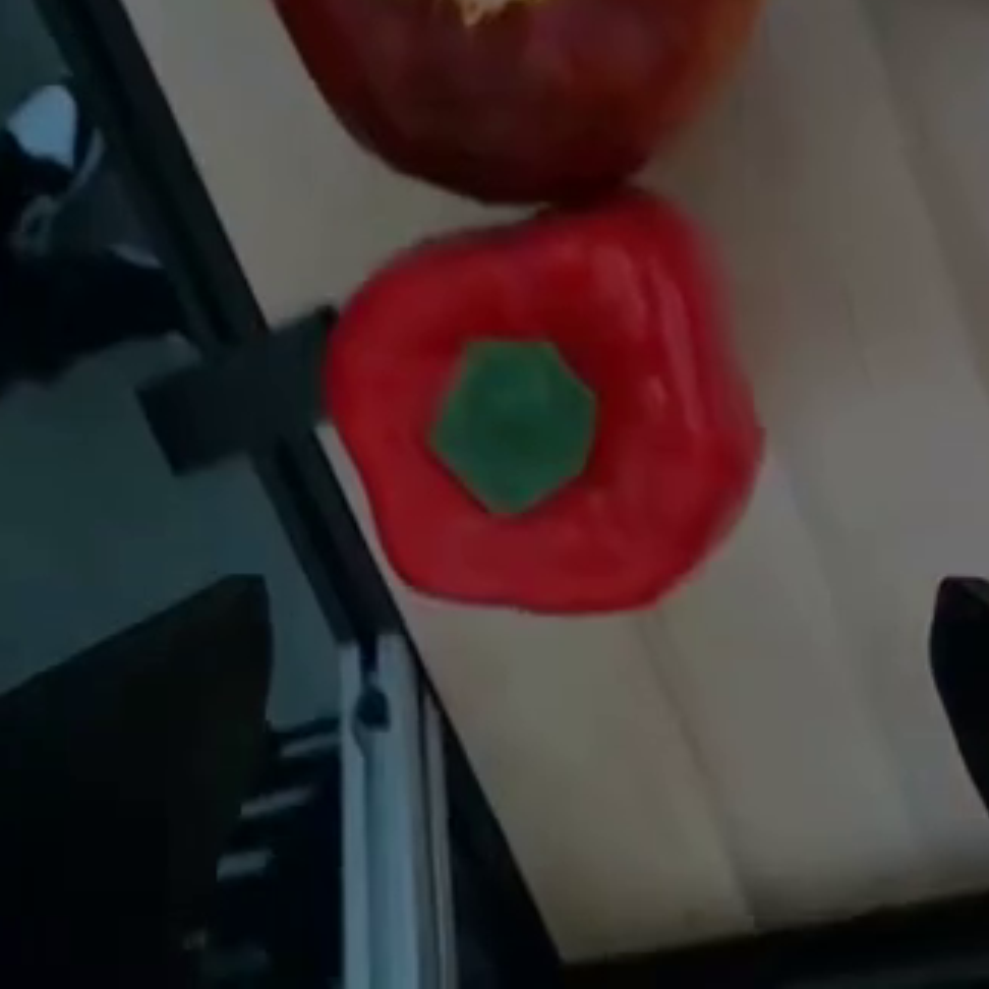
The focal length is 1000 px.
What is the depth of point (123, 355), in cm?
25.1
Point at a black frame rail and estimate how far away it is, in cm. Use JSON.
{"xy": [251, 395], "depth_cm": 24.1}
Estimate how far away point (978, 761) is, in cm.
9.7
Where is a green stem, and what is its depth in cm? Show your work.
Location: (541, 441)
Opposite edges: (462, 362), (564, 484)
Apparent span = √((564 − 462)² + (484 − 362)²) = 159 px
Physical span ≈ 2.4 cm
Distance from the camera = focal length × physical span ÷ apparent span = 1000 × 2.4 ÷ 159 = 15.1 cm
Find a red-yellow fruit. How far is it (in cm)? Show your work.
Location: (517, 16)
Opposite edges: (297, 47), (737, 47)
Apparent span = 737 − 297 = 440 px
Physical span ≈ 6.3 cm
Distance from the camera = focal length × physical span ÷ apparent span = 1000 × 6.3 ÷ 440 = 14.3 cm
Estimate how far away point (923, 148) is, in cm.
19.8
